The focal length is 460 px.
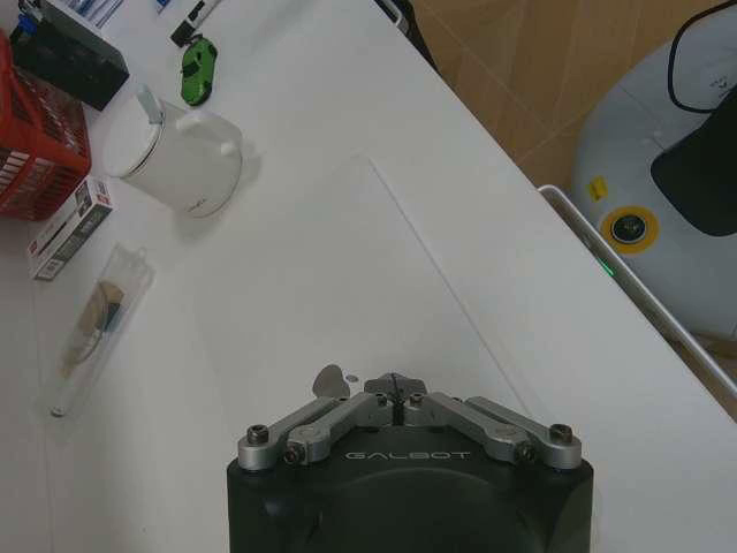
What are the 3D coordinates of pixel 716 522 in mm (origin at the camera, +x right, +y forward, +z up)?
(168, 218, -117)

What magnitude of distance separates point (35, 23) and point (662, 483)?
75.8 centimetres

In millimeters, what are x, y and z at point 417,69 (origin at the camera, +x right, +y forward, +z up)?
(40, 380, 179)

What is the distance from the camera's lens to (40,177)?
1.917 ft

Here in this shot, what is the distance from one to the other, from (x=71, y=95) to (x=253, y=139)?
0.34 m

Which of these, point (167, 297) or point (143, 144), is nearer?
point (143, 144)

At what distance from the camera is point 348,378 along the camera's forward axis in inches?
12.84

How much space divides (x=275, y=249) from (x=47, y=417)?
1.194 ft

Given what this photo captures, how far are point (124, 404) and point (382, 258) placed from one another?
0.33m

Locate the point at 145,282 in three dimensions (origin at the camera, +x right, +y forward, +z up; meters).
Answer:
(-0.246, 0.493, -0.001)

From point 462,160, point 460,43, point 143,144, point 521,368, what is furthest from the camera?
point 460,43

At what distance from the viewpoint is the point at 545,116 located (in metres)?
1.18

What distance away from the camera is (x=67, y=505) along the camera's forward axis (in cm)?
47.0

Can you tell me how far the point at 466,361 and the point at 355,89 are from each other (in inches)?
10.54

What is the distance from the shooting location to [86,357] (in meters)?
0.49

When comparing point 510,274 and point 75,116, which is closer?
point 510,274

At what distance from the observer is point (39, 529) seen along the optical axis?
0.47 meters

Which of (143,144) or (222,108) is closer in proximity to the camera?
(143,144)

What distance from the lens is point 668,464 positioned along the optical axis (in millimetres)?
232

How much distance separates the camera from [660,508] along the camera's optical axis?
23.0 cm

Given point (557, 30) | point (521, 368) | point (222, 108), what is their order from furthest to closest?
point (557, 30), point (222, 108), point (521, 368)

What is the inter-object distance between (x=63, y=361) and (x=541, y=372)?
0.52 metres

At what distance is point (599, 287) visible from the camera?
10.57 inches
